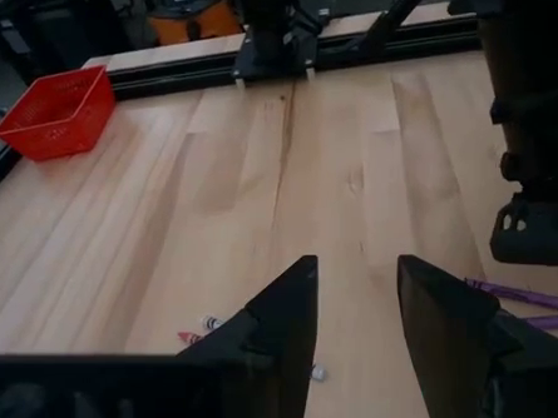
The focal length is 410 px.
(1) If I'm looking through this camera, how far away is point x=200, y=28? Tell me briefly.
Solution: Maybe 217.7 cm.
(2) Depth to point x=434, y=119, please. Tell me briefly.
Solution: 45.8 cm or so.
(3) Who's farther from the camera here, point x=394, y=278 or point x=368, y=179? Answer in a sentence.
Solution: Point x=368, y=179 is the more distant one.
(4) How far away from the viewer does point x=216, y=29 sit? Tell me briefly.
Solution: Roughly 224.8 cm.
